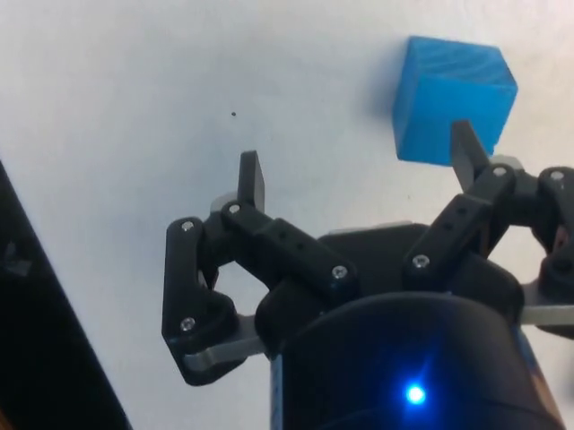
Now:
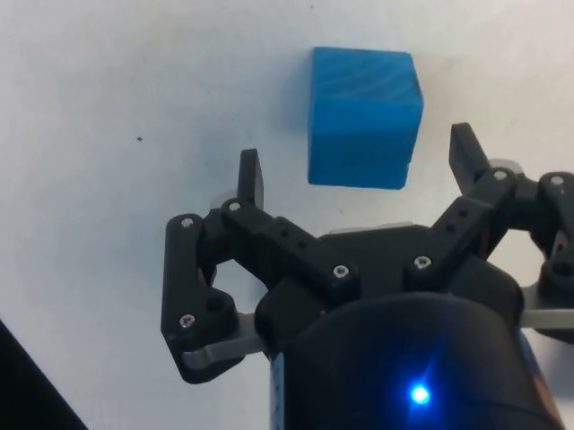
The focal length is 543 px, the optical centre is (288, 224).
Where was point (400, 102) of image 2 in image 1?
[497, 86]
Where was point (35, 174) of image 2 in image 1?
[129, 141]
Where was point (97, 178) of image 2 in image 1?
[186, 149]
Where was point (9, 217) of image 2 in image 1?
[96, 181]
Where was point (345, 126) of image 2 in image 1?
[443, 105]
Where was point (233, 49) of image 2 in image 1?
[335, 33]
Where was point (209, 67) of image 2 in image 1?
[310, 49]
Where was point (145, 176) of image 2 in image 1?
[231, 150]
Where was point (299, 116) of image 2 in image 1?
[384, 101]
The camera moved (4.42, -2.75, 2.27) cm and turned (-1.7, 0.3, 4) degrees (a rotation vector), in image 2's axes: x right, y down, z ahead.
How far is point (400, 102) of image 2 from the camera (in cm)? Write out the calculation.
Match in image 1: (497, 86)
Lens distortion: small
Without the rotation = (497, 86) rotated by (1.7, -0.3, -4) degrees = (485, 55)
Shift in x = 485 - 400 = 85 px
Pixels from centre = 485 - 288 = 197 px
Depth = (focal length * move right - pixels from centre * move ahead) / shift = (543 * 4.42 - 197 * 2.27) / 85 = (2400.06 - 447.19) / 85 = 1952.87 / 85 = 23.0 cm
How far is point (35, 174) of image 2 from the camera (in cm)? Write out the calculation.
Match in image 1: (129, 141)
Lens distortion: small
Without the rotation = (129, 141) rotated by (1.7, -0.3, -4) degrees = (119, 136)
Shift in x = 119 - 35 = 84 px
Pixels from centre = 119 - 288 = -169 px
Depth = (focal length * move right - pixels from centre * move ahead) / shift = (543 * 4.42 - (-169) * 2.27) / 84 = (2400.06 - (-383.63)) / 84 = 2783.69 / 84 = 33.1 cm
